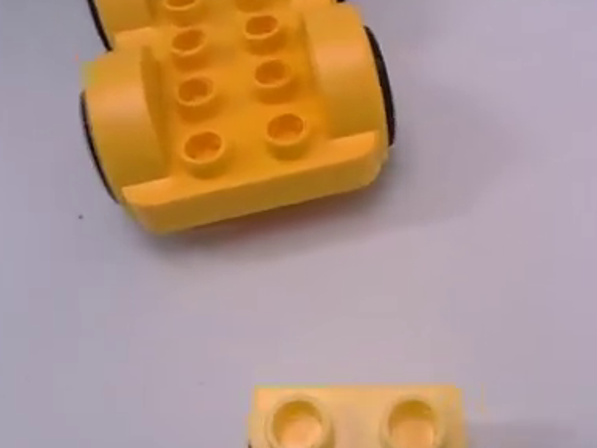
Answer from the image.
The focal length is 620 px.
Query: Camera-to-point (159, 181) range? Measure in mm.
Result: 124 mm
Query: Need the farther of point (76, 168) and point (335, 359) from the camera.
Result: Point (76, 168)
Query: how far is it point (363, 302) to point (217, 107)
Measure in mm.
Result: 50 mm
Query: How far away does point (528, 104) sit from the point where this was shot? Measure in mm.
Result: 148 mm
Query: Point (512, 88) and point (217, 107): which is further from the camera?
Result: Point (512, 88)
